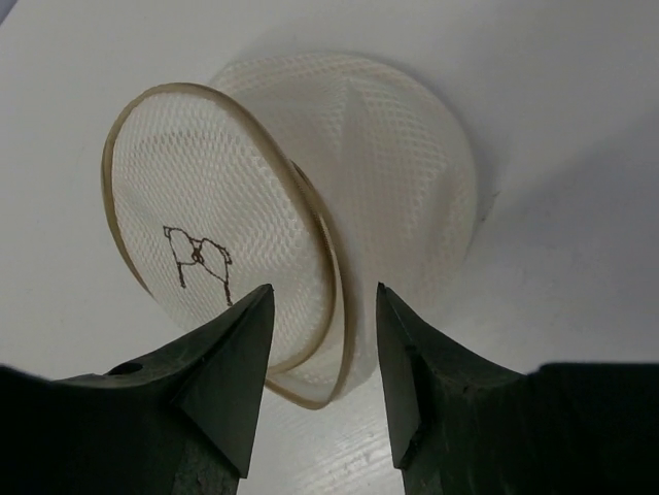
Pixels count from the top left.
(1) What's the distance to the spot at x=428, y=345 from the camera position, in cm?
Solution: Along the camera's viewing axis, the spot at x=428, y=345 is 8.9 centimetres out.
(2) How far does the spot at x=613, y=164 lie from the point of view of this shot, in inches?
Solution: The depth of the spot at x=613, y=164 is 7.7 inches.
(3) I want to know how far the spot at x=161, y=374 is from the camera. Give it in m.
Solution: The spot at x=161, y=374 sits 0.070 metres from the camera.
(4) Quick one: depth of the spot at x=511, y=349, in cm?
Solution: The distance between the lens and the spot at x=511, y=349 is 21.5 centimetres.
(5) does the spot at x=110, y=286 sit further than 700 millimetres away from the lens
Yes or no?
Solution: No
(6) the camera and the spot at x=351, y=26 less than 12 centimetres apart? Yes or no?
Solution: No
